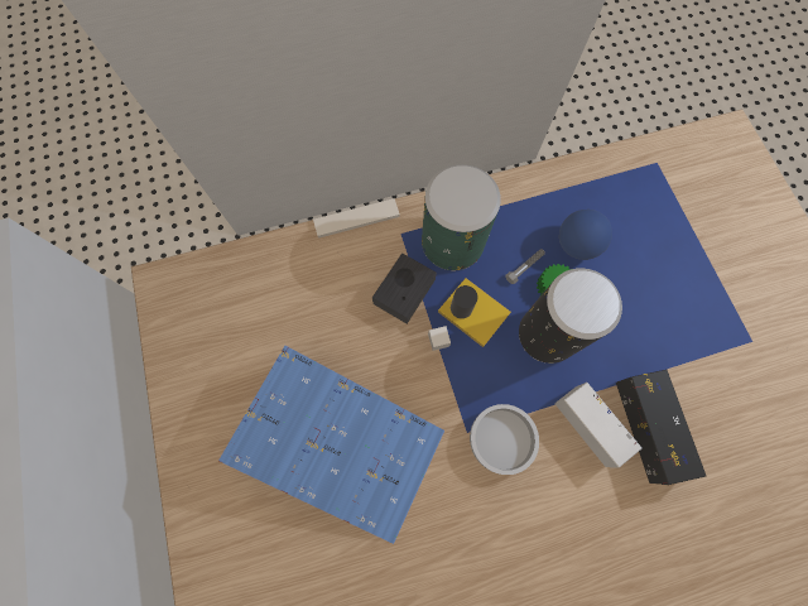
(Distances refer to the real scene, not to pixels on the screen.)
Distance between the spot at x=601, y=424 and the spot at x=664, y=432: 2.3 inches
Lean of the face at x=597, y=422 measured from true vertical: 90 degrees
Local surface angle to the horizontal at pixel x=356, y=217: 1 degree
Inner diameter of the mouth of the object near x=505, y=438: 2.4 inches
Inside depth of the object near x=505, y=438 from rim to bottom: 0.6 inches
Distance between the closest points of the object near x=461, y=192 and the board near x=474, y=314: 0.5 inches
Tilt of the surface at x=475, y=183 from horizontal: 0 degrees
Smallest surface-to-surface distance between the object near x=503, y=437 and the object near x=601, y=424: 1.4 inches
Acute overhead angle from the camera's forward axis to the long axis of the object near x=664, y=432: 11 degrees
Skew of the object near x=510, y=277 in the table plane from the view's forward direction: 49 degrees
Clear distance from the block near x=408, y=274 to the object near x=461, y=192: 0.6 inches
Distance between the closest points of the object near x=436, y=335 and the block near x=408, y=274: 1.0 inches
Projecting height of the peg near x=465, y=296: 1.6 inches
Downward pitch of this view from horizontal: 72 degrees
